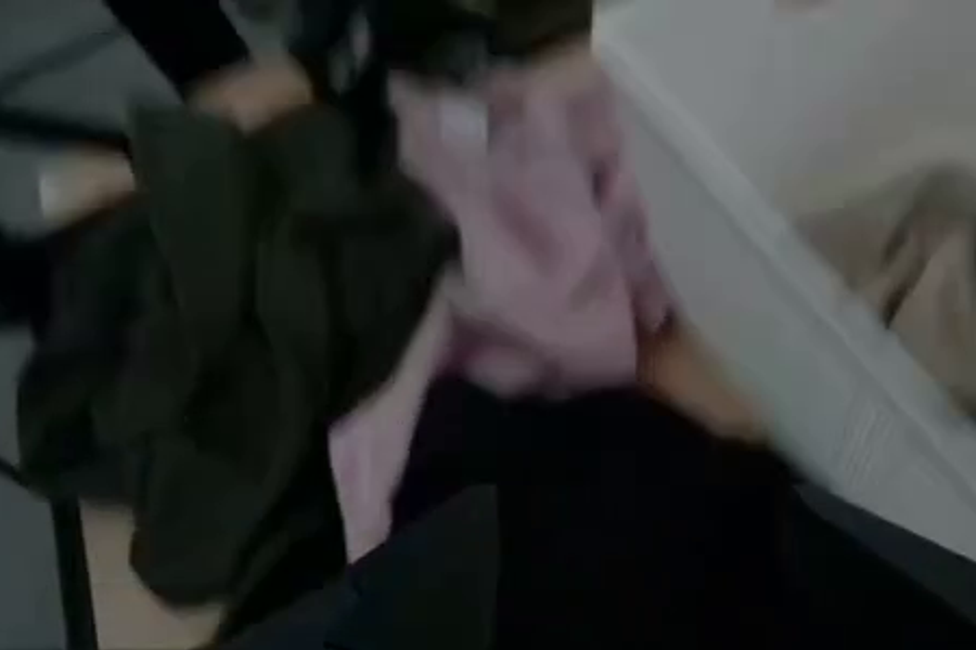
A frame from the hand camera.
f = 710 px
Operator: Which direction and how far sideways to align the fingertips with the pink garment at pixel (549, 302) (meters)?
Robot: Left: 0.025 m
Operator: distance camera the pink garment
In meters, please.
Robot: 0.441 m
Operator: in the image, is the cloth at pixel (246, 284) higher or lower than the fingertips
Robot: Higher
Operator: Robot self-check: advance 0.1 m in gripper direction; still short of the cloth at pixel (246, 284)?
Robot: Yes
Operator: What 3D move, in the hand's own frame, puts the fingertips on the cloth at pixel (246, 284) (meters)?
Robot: Left: 0.210 m, then down: 0.032 m, then forward: 0.329 m
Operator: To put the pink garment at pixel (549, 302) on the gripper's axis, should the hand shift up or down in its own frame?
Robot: Down
